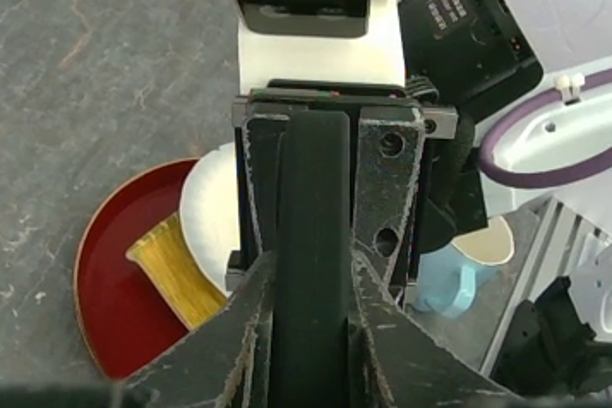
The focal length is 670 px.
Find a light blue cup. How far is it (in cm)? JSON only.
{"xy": [455, 271], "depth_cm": 61.0}
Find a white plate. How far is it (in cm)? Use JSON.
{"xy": [208, 215], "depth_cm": 58.4}
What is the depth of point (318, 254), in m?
0.11
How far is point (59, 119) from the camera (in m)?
0.66
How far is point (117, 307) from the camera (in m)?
0.55
